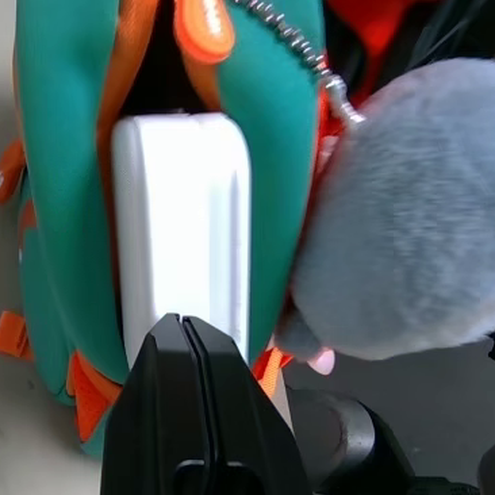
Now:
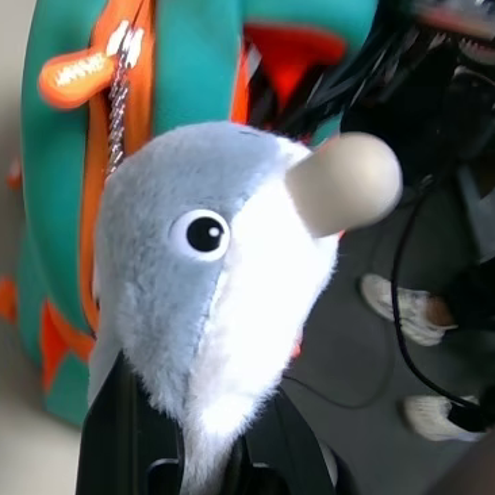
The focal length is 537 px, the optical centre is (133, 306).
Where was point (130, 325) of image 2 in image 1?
moved
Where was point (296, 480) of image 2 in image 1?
on the gripper
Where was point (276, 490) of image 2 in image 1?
on the gripper
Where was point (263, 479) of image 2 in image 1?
on the gripper
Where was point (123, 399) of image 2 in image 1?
on the gripper
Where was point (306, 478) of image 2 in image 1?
on the gripper
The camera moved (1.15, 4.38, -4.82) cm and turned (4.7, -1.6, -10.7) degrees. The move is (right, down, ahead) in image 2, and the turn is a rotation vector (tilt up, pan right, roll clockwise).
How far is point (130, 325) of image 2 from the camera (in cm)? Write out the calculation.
Same point in image 1: it moved, so can't triangulate
Depth ≈ 10.1 cm
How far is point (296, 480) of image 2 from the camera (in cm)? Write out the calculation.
Same point in image 1: it moves with the camera, so can't triangulate
Depth ≈ 8.5 cm
